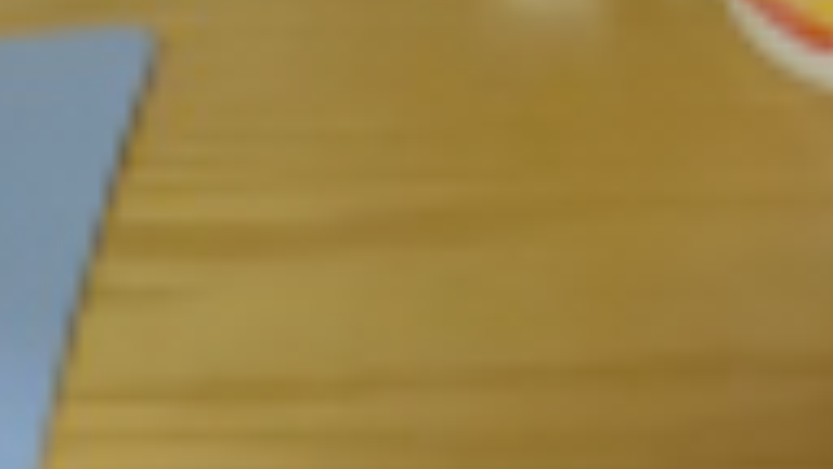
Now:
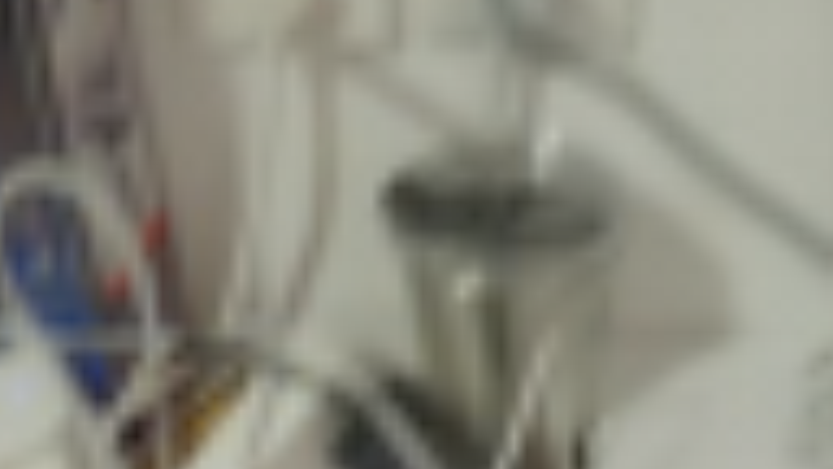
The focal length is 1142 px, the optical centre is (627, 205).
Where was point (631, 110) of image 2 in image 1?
out of view
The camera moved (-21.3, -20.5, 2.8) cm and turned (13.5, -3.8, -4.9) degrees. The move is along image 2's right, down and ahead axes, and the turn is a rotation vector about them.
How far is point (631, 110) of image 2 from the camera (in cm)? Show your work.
In image 1: out of view, so can't triangulate
Estimated depth ~ 46.6 cm
